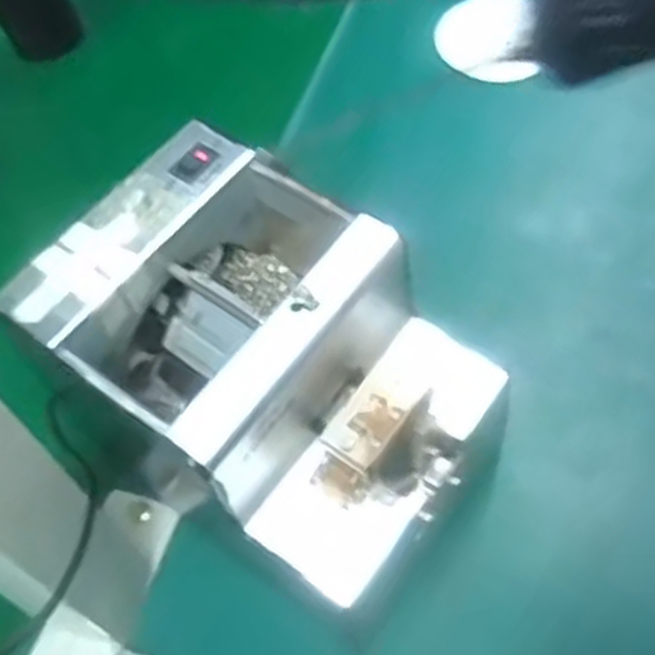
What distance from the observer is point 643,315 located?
0.52 metres

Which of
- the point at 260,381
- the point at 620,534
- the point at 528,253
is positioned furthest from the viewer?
the point at 528,253

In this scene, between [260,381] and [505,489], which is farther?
[505,489]

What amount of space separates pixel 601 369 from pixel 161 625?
0.26 metres

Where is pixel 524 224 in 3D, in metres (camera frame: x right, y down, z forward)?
(0.123, -0.064, 0.547)

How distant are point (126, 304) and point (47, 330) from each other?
0.112 ft

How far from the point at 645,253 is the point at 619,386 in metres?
0.10

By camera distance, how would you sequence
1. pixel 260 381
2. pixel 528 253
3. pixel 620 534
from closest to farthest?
pixel 260 381
pixel 620 534
pixel 528 253

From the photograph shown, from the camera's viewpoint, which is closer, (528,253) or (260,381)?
(260,381)

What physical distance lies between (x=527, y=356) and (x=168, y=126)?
662 millimetres

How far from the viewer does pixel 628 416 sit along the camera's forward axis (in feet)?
1.58

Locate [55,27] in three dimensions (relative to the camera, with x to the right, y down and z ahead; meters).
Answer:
(-0.216, -0.239, 0.709)

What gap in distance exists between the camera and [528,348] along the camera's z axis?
0.50 metres

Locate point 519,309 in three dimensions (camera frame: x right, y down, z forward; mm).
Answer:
(111, -11, 511)

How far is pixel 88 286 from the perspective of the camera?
1.250ft

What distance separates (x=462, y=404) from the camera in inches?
15.96

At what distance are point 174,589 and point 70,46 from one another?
1.508 ft

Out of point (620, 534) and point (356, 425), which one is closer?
point (356, 425)

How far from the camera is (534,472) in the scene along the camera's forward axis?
1.538ft

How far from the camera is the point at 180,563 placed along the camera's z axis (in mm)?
464

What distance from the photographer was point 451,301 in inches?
19.91

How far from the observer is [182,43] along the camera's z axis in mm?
1015

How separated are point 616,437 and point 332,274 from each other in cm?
20.1
